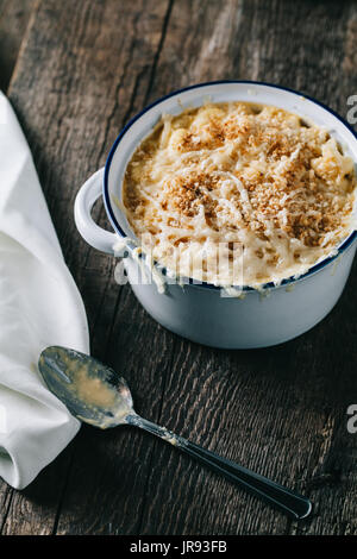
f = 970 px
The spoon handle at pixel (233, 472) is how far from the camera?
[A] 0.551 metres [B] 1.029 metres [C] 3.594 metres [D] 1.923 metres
[A]
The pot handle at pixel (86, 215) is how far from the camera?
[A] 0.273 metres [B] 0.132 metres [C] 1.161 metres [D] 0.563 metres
[D]
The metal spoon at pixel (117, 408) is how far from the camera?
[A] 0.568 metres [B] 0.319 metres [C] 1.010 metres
[A]
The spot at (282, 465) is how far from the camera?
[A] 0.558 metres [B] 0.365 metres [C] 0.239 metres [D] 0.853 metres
[A]
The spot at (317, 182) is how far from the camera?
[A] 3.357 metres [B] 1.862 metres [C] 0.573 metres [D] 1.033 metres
[C]
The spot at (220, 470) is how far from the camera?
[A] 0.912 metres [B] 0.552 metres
[B]
